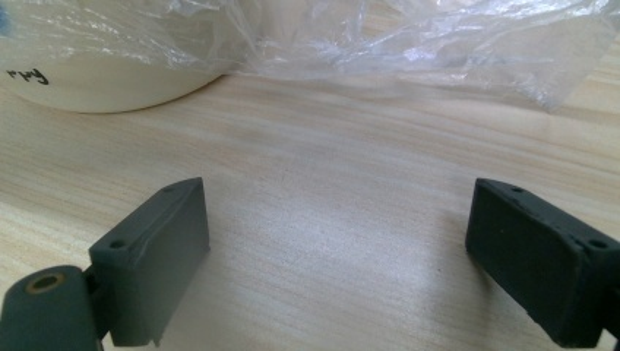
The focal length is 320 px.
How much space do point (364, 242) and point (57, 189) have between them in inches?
5.61

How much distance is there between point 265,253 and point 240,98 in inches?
3.34

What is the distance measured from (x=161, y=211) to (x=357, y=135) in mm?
100

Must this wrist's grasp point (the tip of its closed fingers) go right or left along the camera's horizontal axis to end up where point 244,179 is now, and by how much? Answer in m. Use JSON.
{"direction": "left", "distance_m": 0.038}

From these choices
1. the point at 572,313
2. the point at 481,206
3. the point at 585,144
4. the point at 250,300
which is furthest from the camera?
the point at 585,144

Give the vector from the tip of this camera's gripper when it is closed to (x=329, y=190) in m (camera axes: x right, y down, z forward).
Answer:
(0.000, 0.000, 0.029)

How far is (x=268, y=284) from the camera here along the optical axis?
0.123 meters

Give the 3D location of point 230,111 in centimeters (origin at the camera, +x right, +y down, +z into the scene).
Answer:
(-4.1, -3.3, 16.5)

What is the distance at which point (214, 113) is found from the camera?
0.165m

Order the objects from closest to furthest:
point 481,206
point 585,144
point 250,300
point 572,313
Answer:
1. point 572,313
2. point 481,206
3. point 250,300
4. point 585,144

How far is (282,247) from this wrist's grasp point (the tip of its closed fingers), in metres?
0.035

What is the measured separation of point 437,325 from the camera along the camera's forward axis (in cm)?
11.6

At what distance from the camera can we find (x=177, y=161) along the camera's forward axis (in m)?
0.152

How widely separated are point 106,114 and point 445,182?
6.84 inches

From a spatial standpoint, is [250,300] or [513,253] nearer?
[513,253]

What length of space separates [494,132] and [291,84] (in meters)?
0.106

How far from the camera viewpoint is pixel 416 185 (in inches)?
5.61

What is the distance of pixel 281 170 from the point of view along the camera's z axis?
0.483 feet

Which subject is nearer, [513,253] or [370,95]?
[513,253]

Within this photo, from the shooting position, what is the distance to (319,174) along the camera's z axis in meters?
0.146

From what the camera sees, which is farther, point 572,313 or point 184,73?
point 184,73

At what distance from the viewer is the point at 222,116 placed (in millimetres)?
163

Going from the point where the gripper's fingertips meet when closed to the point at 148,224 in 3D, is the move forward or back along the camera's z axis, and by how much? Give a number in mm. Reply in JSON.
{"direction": "back", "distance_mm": 36}

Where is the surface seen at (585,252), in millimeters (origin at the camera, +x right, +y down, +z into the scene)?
(59, 16, 67)

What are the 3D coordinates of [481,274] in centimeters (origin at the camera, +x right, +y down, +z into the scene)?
(6.5, 3.8, 12.0)

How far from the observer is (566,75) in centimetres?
15.4

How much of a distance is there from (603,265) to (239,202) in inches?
4.66
